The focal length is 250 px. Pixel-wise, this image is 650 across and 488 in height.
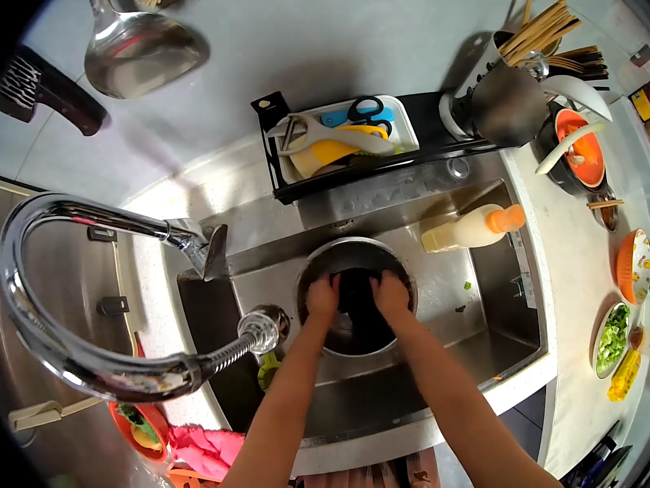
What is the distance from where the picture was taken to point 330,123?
1.012 feet

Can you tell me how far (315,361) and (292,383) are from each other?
7.9 centimetres

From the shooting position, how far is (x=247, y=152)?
0.365 meters

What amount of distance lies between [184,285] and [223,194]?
0.626 ft

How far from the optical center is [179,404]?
0.375 meters

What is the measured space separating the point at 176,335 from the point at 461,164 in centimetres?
60.5

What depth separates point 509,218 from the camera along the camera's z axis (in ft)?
0.874

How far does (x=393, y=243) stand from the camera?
58.9 cm

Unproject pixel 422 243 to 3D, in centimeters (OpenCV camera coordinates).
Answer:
(23.8, 0.0, 58.0)

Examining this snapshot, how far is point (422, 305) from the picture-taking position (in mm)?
583

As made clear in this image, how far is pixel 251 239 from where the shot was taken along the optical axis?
0.393 m

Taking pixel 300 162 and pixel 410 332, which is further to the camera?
pixel 410 332

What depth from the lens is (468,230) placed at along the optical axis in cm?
36.5

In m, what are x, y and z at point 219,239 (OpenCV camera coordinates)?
(-0.132, -0.006, 0.294)

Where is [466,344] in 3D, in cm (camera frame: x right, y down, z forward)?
(38.5, 28.1, 57.0)

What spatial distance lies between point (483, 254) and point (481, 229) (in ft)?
0.762

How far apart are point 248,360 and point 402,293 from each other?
406 millimetres

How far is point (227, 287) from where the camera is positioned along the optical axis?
0.594 metres

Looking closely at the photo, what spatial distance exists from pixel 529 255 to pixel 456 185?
0.200 meters
